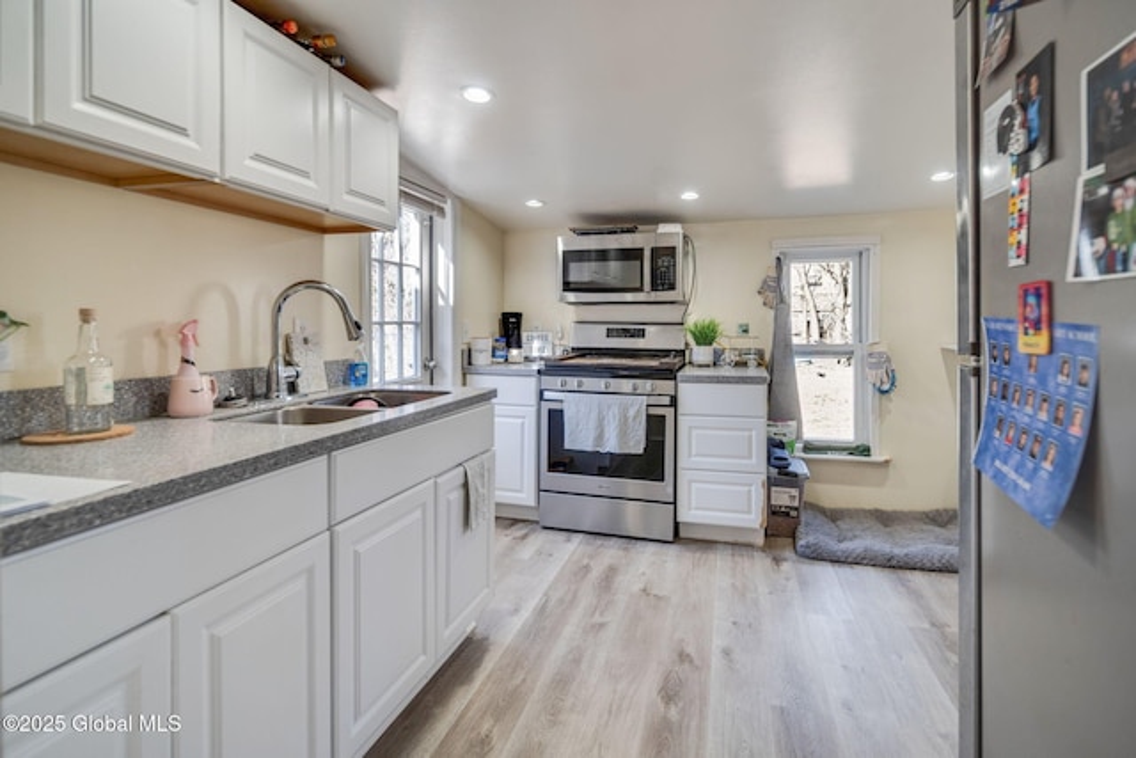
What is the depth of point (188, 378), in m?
1.599
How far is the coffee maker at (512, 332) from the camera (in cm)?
400.8
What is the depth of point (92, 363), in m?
1.291
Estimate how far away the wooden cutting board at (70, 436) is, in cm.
124.5
